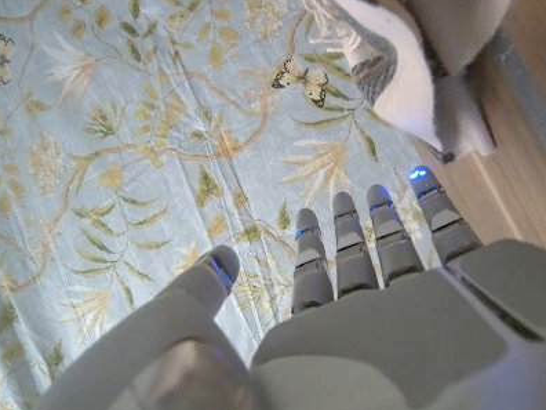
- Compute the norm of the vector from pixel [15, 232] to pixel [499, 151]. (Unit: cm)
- Somewhere around 70.6 centimetres.
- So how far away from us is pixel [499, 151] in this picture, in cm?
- Looks like 19.4 centimetres.
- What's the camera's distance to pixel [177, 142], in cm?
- About 50.8 centimetres.
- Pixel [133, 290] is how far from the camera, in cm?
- The camera is 52.0 centimetres from pixel [133, 290].
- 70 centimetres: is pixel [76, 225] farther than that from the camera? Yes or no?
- no
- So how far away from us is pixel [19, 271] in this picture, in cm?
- Somewhere near 58.1 centimetres.
